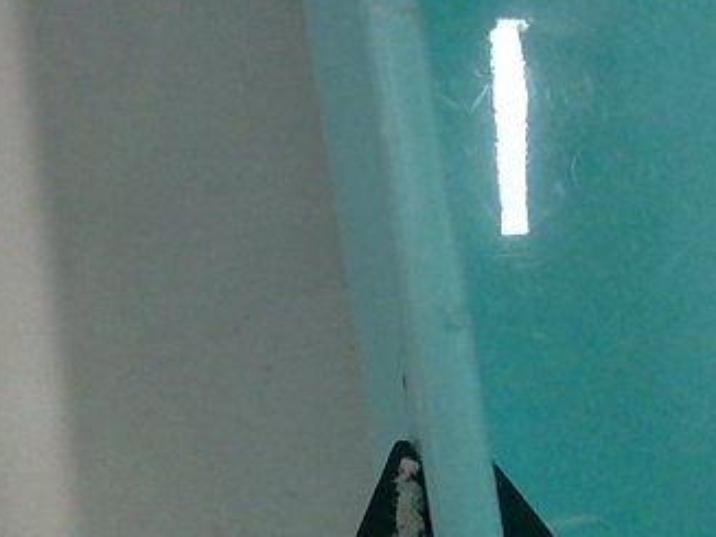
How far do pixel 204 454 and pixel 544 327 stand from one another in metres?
0.068

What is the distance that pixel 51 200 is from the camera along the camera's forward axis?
0.165 m

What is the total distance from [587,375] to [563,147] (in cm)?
4.2

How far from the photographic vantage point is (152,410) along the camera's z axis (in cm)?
16.6

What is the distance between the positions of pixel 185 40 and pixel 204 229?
0.038m

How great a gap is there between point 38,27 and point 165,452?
85 mm

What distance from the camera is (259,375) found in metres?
0.174

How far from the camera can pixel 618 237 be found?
6.42 inches

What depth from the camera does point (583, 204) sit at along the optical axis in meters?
0.162

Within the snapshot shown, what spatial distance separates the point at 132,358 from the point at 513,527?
10.6 centimetres

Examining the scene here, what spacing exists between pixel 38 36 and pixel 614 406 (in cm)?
12.9

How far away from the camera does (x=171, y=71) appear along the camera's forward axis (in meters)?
0.174

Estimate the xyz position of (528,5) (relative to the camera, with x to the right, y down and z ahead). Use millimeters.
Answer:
(32, -49, 165)

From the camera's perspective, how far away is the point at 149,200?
0.170m

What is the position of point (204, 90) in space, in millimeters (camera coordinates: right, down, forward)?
(-30, -35, 176)

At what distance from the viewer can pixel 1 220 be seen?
163 mm

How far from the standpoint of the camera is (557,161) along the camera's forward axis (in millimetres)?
162

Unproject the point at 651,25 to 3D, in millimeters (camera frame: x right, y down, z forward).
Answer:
(56, -47, 170)
